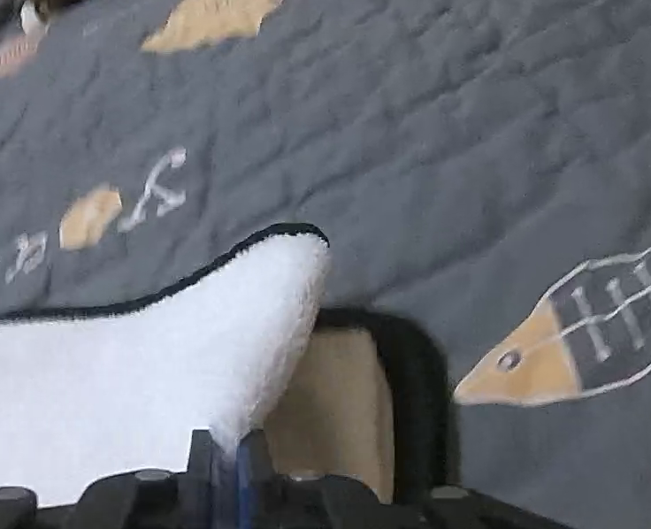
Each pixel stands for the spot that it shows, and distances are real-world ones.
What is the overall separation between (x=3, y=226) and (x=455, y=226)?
418 millimetres

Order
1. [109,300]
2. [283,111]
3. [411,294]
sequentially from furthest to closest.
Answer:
[283,111] > [109,300] > [411,294]

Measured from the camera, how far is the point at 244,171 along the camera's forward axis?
43.3 centimetres

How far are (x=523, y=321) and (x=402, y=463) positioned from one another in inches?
3.02

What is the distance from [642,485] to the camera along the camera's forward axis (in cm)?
18.3

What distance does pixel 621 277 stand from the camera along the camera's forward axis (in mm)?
244

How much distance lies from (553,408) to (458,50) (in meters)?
0.289

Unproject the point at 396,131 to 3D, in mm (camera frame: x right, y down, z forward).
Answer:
(44, -79, 390)

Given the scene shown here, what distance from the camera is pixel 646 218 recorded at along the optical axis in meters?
0.260

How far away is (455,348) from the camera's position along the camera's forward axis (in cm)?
25.6

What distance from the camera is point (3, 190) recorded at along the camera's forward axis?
0.615 m

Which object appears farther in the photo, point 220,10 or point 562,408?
point 220,10

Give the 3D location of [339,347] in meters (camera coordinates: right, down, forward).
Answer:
(0.005, 0.030, 0.243)

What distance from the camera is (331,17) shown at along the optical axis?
58.4cm

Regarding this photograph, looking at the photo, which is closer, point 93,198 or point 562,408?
point 562,408

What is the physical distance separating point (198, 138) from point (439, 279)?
270 mm

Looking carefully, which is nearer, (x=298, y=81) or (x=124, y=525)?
(x=124, y=525)

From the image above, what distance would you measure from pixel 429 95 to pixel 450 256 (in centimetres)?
15.0

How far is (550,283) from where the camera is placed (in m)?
0.258

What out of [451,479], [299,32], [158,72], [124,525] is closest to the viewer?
[124,525]

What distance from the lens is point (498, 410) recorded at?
0.745 ft

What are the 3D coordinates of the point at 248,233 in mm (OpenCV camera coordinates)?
(-44, -18, 378)

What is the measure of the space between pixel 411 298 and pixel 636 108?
16.4 centimetres
